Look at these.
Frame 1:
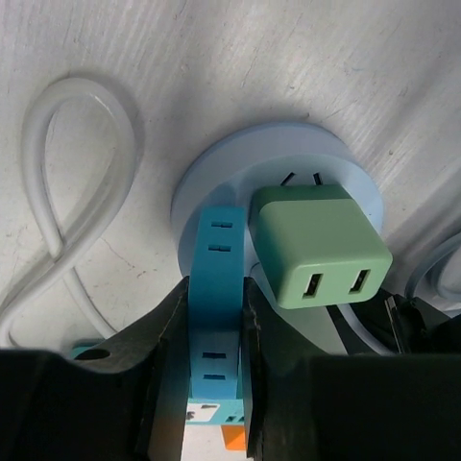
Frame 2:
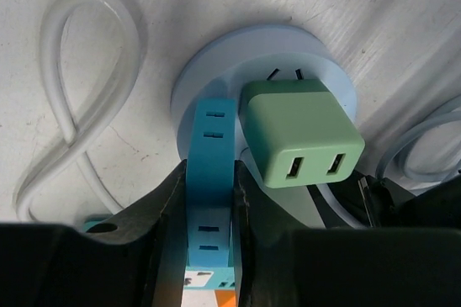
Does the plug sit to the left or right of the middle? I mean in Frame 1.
Right

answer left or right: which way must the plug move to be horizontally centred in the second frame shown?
Left

